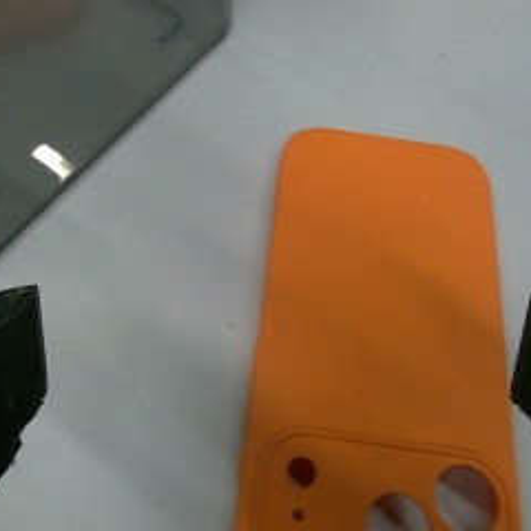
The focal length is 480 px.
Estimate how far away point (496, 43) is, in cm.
21.1
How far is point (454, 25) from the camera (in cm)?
21.4
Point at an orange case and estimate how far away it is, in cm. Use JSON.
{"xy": [381, 403], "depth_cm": 13.9}
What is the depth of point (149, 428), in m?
0.141
